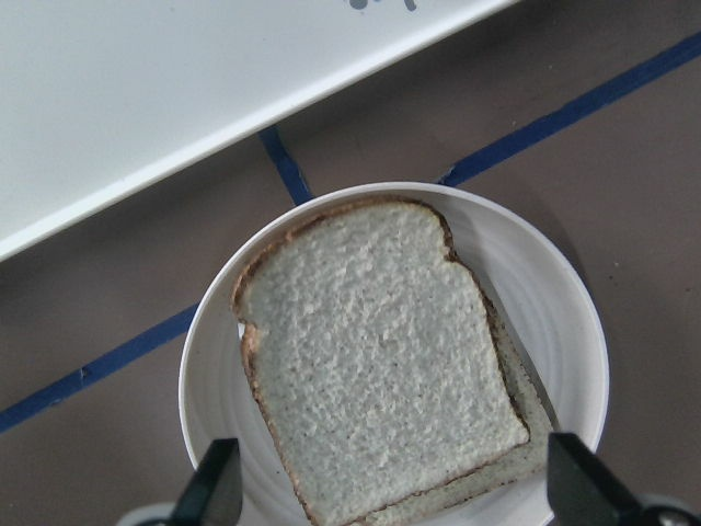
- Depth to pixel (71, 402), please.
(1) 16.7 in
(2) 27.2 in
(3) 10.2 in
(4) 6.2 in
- 3
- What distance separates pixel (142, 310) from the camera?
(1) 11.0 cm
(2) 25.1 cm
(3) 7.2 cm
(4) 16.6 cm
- 2
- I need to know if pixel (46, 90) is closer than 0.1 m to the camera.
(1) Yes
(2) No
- 2
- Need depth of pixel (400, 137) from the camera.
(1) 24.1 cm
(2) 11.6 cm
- 1
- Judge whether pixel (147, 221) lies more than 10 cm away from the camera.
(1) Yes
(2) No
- 1
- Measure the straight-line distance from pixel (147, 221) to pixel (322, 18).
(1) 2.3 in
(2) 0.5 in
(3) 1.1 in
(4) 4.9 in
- 4
